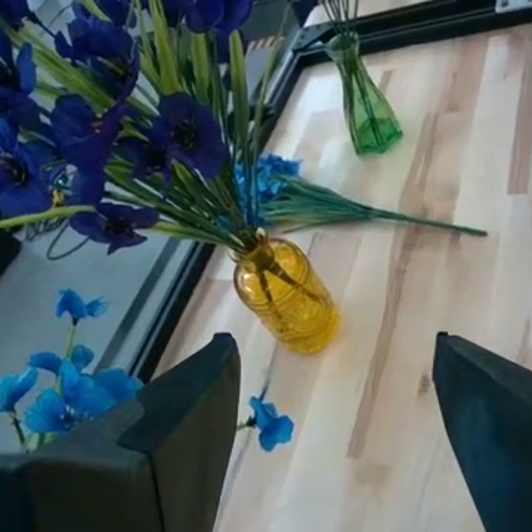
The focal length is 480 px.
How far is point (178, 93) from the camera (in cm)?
19.5
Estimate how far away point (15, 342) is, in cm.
209.4
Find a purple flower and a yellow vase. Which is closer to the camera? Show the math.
Purple flower: at (108, 226), depth ≈ 19.3 cm
Yellow vase: at (280, 287), depth ≈ 38.2 cm
Depths: 19.3 < 38.2
Closer to the camera: purple flower
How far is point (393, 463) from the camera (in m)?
0.353
